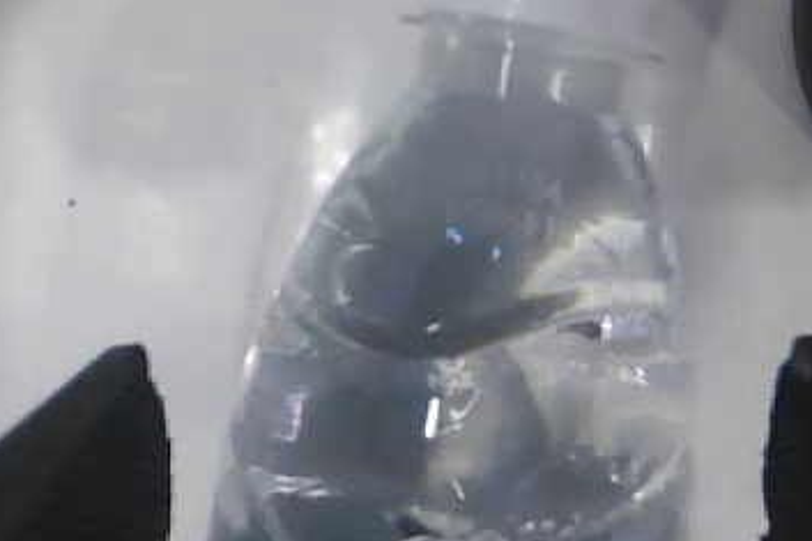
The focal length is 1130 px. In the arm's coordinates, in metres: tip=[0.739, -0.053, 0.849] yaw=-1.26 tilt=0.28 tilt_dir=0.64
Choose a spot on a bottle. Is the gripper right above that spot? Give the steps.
Bottle: pixel (475, 431)
Spot straight below the gripper: (460, 368)
Offset right in the picture ≈ 0.001 m
Offset up in the picture ≈ -0.006 m
Picture right, in the arm's axes = (cos(yaw), sin(yaw)) = (cos(-1.26), sin(-1.26)) = (0.306, -0.952)
Picture up, in the arm's axes = (-sin(yaw), cos(yaw)) = (0.952, 0.306)
Move = offset right × picture right + offset up × picture up = 0.001 × (0.306, -0.952) + (-0.006) × (0.952, 0.306) = (-0.005, -0.003) m
Goal = tip + move = (0.739, -0.053) + (-0.005, -0.003) = (0.734, -0.056) m
Length of the move = √((-0.005)² + (-0.003)²) = 0.006 m
Lined up (within 0.02 m)? 0.006 < 0.02, so yes
